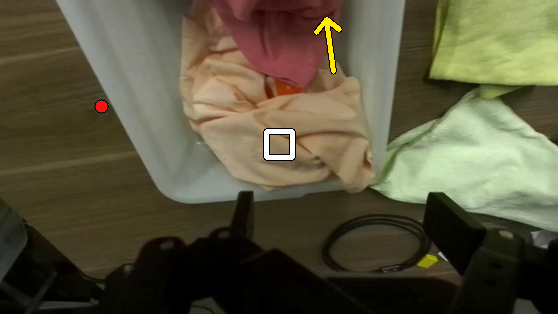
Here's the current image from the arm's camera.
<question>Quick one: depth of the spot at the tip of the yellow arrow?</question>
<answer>roughly 33.7 cm</answer>
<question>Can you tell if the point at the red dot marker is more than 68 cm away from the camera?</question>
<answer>no</answer>
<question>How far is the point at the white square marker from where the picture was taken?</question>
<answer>roughly 33.5 cm</answer>
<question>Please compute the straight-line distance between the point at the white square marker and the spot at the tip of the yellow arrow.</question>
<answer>roughly 14.1 cm</answer>
